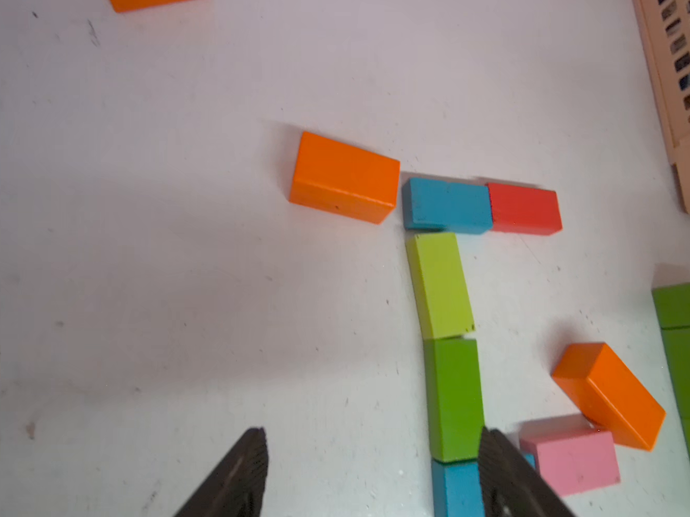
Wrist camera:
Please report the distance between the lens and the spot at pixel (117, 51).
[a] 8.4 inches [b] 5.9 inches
a
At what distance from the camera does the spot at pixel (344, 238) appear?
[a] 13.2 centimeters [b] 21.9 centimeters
b
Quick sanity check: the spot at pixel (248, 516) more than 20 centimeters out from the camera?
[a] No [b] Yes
a
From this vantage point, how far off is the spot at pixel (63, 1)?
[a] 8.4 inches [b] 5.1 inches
a
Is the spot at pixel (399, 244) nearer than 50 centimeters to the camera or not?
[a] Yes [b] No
a
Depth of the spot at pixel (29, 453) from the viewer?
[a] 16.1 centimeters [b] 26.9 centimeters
a
